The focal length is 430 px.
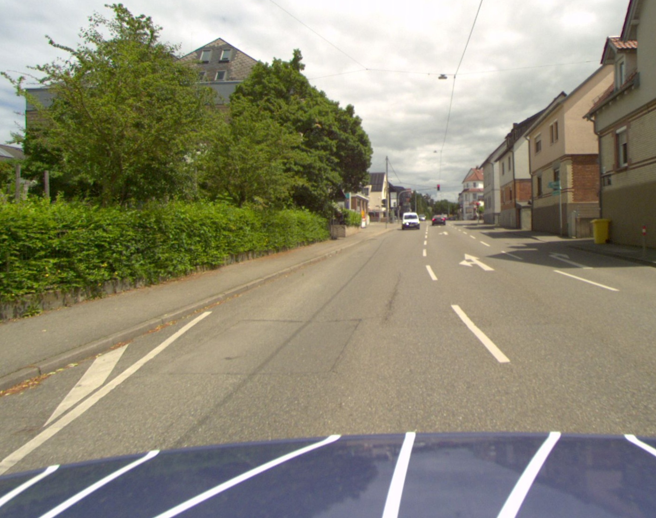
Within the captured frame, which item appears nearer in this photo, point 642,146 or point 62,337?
point 62,337

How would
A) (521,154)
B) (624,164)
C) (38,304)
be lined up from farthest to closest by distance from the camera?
(521,154) → (624,164) → (38,304)

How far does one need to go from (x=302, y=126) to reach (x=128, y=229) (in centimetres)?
1433

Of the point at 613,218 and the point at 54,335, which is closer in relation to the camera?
the point at 54,335

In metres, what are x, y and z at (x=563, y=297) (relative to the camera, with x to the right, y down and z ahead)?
(4.35, 0.73, 7.29)

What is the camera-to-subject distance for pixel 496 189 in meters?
50.0

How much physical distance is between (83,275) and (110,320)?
1.41 metres

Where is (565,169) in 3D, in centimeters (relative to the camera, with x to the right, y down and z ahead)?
(1390, -514, 2246)

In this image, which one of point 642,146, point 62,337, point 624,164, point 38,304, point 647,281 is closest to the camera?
point 62,337

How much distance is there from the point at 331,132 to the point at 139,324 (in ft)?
60.8

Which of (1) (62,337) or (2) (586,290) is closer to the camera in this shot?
(1) (62,337)

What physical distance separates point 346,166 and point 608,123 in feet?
50.8

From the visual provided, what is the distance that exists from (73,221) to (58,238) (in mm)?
506

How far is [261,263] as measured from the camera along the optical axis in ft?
49.2

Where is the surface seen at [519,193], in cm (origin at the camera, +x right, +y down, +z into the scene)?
(1775, -593, 3632)

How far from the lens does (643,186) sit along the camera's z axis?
13635 mm

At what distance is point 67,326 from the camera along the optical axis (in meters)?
7.44

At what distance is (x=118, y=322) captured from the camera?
755 centimetres

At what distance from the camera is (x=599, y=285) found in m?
8.10

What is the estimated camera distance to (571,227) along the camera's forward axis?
2191cm

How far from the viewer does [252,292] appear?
10.2 meters

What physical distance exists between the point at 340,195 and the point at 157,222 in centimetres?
1668

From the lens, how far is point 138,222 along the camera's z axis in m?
10.2
